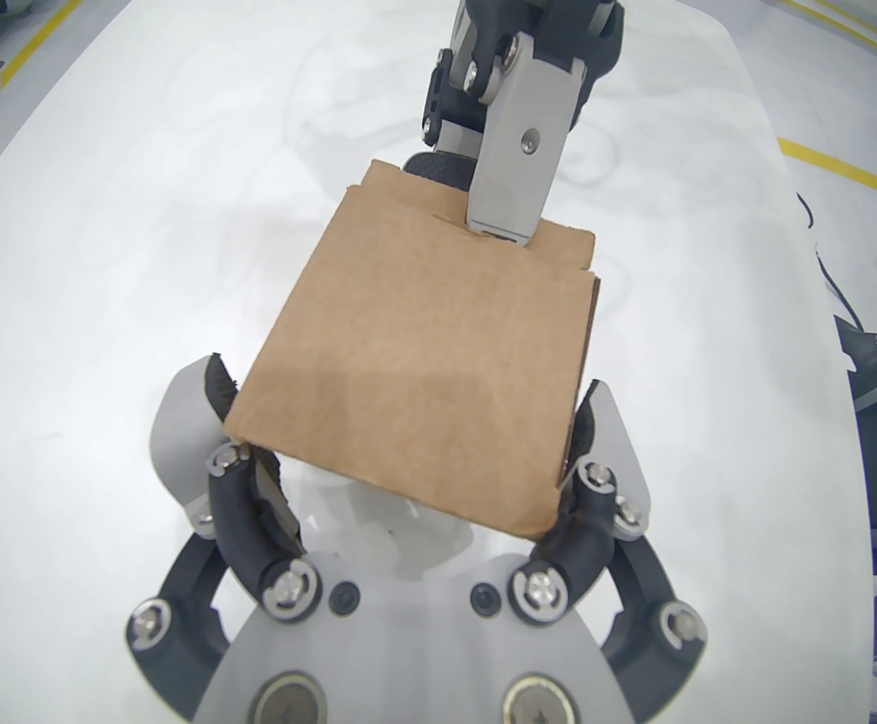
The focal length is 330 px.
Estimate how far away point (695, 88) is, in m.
0.27
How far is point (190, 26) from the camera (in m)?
0.23
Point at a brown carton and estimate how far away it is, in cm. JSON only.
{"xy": [421, 358], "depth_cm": 8.7}
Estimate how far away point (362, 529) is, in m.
0.14
